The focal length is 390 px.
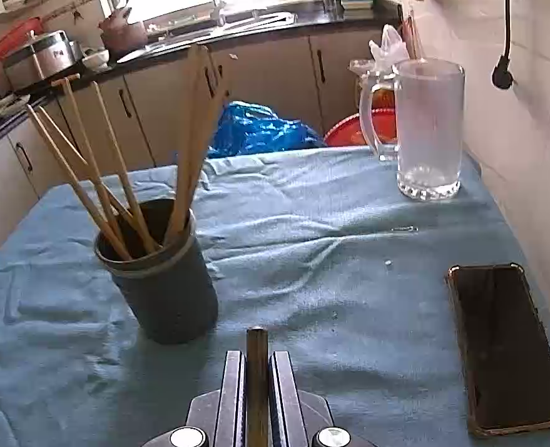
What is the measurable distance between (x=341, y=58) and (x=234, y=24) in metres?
0.559

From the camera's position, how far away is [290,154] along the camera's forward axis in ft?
1.854

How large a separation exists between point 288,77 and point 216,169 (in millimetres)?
945

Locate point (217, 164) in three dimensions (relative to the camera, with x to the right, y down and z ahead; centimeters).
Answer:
(-8.6, -8.9, 57.2)

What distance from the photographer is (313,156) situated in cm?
55.3

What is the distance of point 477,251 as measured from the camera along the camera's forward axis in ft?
1.142

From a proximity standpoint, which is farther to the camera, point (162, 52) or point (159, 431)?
point (162, 52)

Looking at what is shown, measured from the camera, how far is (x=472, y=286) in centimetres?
30.5

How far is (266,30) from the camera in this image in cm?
127.1

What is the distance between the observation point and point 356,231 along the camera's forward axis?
0.398m

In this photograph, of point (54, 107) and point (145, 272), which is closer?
point (145, 272)

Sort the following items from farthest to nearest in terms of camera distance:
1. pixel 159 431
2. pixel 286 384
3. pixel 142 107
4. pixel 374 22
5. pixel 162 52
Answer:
pixel 142 107 > pixel 162 52 > pixel 374 22 > pixel 159 431 > pixel 286 384

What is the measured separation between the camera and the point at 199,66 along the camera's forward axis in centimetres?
23.1

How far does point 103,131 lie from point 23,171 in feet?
1.376

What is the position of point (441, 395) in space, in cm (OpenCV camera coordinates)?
(12.3, 12.1, 24.0)

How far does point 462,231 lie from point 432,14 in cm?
76.7

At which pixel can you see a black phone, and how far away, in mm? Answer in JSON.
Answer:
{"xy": [506, 347], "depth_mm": 249}

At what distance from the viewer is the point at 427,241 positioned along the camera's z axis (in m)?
0.371

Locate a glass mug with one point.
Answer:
(430,131)
